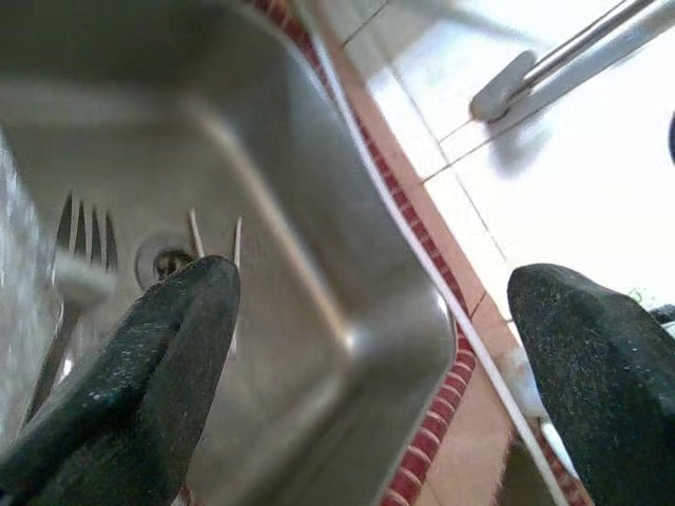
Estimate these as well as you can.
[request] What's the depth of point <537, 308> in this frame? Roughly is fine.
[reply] 9 centimetres
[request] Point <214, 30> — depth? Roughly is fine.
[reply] 39 centimetres
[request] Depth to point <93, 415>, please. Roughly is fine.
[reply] 5 centimetres
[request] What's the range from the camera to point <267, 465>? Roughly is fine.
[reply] 36 centimetres
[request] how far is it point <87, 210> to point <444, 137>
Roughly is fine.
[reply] 36 centimetres
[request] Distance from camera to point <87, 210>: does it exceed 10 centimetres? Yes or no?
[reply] yes
